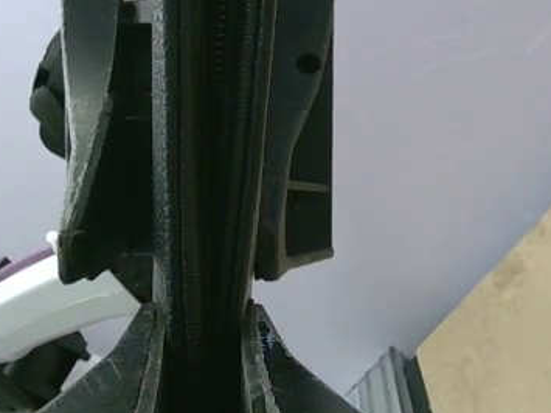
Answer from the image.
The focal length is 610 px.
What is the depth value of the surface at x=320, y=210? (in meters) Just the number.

0.212

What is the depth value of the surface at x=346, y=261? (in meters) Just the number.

0.774

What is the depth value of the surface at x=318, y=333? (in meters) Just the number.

0.813

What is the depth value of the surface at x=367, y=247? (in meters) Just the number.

0.765

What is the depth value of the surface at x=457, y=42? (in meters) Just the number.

0.678

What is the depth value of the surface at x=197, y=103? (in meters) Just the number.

0.101

